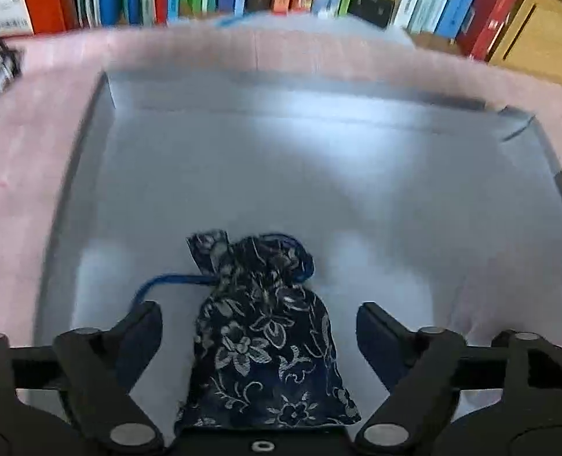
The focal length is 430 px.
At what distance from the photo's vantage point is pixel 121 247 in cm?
20.8

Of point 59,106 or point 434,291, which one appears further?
point 59,106

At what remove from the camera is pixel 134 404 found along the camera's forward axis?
0.224 ft

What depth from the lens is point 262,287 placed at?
0.18m

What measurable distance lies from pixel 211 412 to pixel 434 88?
0.934 ft

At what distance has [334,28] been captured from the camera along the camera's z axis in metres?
0.34

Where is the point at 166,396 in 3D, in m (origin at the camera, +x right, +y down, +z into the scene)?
(-0.050, 0.075, 0.176)

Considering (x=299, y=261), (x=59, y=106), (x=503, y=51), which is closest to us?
(x=299, y=261)

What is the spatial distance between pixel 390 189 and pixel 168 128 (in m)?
0.14

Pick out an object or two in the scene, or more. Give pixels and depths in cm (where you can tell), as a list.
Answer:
- dark blue floral pouch (265, 350): 16.5 cm
- blue cord (176, 279)
- grey tray (80, 188): 20.0 cm

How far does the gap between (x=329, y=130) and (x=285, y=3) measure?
0.486ft

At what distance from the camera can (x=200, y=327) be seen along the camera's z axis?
17.7 centimetres

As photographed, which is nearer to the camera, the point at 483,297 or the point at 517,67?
the point at 483,297

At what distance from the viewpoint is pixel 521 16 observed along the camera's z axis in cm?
30.8

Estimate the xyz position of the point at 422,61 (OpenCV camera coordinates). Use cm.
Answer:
(12.1, -14.0, 33.4)

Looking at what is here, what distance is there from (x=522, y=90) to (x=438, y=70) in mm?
93

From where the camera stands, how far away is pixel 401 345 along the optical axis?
4.33 inches

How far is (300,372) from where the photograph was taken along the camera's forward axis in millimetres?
164
